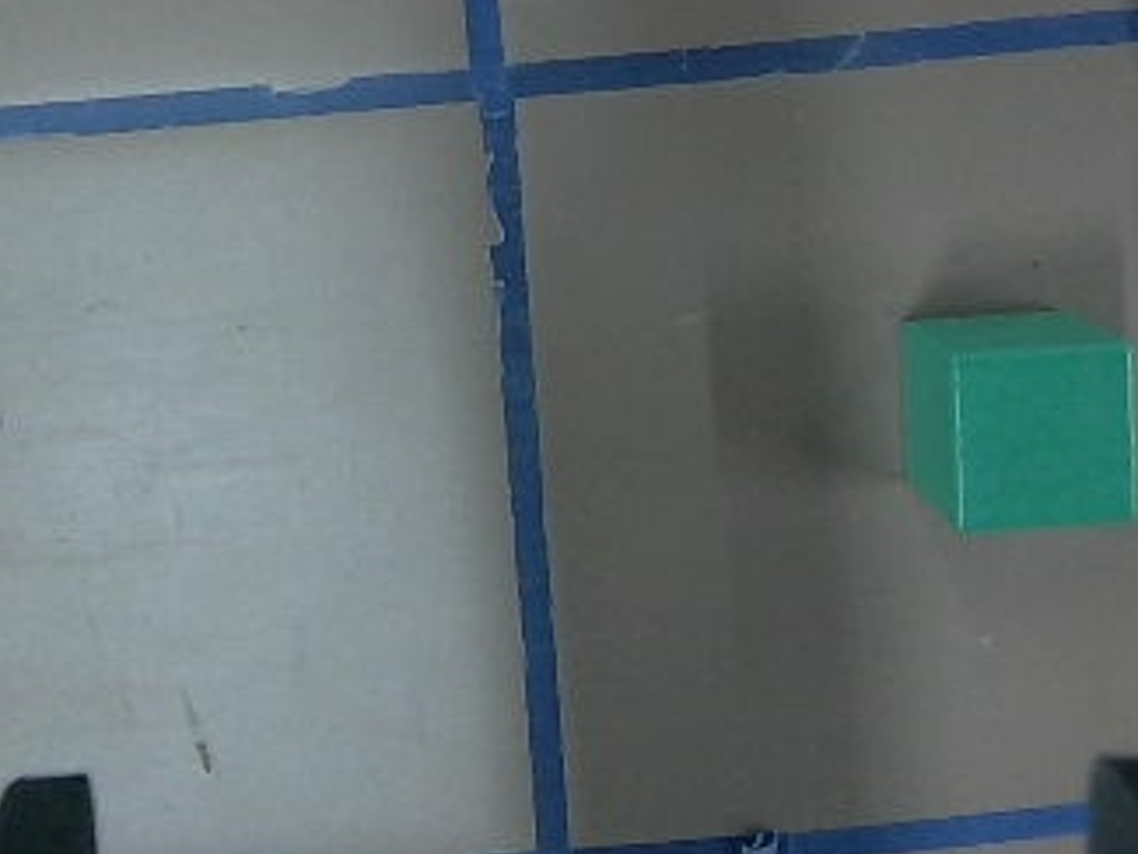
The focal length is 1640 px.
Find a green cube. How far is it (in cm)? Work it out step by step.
Location: (1017, 397)
Edges: (903, 426), (1134, 416)
Span in pixels = sqrt((1134 - 903)**2 + (426 - 416)**2) = 231 px
True span ~ 6.4 cm
Distance = focal length * true span / span in pixels = 1640 * 6.4 / 231 = 45.4 cm
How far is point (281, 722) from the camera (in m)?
0.500
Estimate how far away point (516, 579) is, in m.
0.493
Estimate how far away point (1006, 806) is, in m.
0.509
